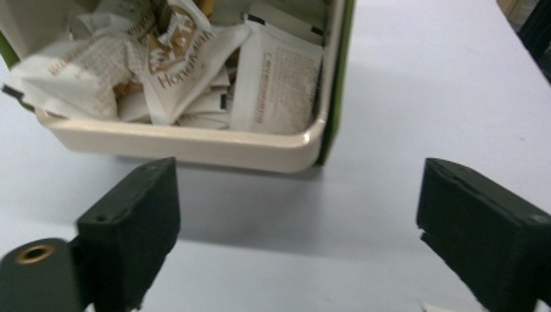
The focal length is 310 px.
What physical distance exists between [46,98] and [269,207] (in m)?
0.118

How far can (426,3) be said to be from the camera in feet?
1.029

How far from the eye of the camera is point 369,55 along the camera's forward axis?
0.263m

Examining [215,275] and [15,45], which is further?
[215,275]

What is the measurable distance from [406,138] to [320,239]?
0.093 m

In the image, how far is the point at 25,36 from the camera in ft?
0.414

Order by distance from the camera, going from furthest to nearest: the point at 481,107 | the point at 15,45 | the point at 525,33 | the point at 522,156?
the point at 525,33 → the point at 481,107 → the point at 522,156 → the point at 15,45

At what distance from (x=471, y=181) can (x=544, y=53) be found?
164.1 centimetres

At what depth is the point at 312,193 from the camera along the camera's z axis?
0.182 metres

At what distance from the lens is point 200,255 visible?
161 mm

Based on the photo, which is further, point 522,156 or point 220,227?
point 522,156

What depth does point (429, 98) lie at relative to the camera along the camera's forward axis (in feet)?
0.748

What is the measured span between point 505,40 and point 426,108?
4.82 inches

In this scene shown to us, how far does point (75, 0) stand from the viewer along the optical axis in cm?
15.5

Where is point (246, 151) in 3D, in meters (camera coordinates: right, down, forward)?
(-0.012, -0.002, 0.128)

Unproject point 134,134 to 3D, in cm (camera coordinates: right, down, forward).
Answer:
(-6.0, -0.9, 13.2)

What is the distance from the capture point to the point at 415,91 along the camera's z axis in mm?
234

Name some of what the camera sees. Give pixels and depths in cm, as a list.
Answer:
- flat packet (278, 79): 14.1 cm
